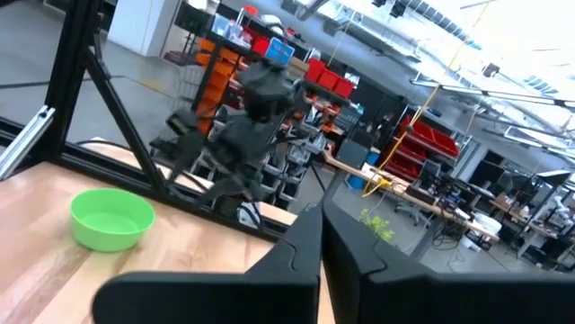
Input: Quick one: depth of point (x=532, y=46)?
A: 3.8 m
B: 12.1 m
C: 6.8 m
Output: A
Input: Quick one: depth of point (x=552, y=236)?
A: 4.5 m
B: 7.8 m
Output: A
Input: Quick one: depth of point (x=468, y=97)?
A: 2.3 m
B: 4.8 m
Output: B
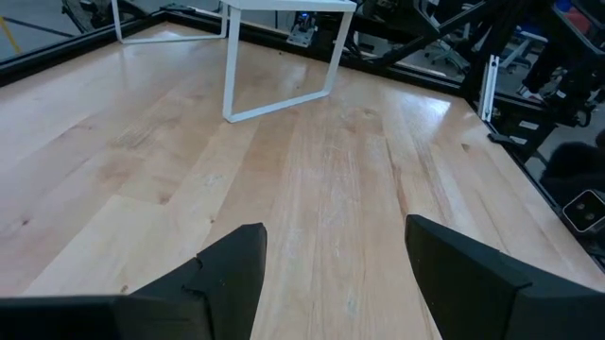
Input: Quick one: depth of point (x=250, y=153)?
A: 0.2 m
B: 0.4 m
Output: B
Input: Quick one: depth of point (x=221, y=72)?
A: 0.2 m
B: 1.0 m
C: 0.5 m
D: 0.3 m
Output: C
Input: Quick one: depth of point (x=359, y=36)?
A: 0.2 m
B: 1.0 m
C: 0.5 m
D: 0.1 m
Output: B
